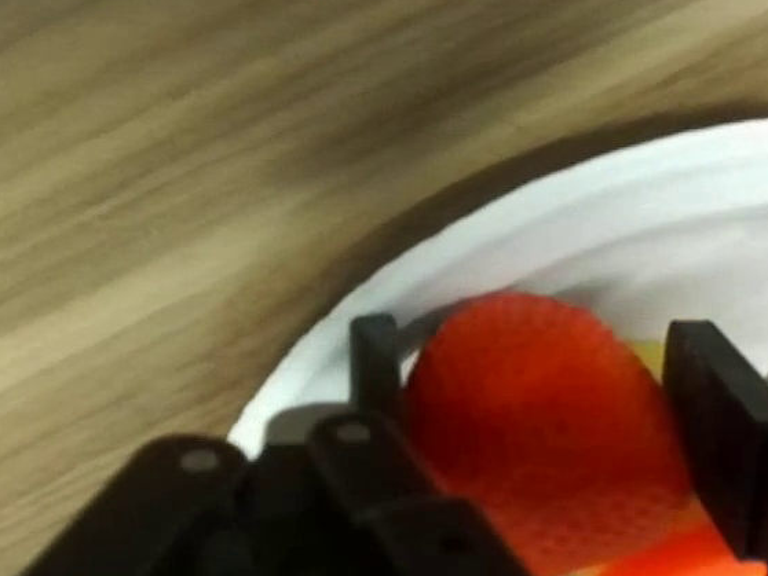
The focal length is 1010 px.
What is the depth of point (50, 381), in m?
0.196
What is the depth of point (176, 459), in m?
0.116
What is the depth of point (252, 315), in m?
0.192
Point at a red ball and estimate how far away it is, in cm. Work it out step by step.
Pixel: (548, 443)
Opposite edges: (439, 325), (665, 540)
Size in the image = √((665 − 439)² + (540 − 325)²) = 312 px
Real size ≈ 4.9 cm
Distance = focal length × real size / size in the image = 1010 × 4.9 / 312 = 15.9 cm
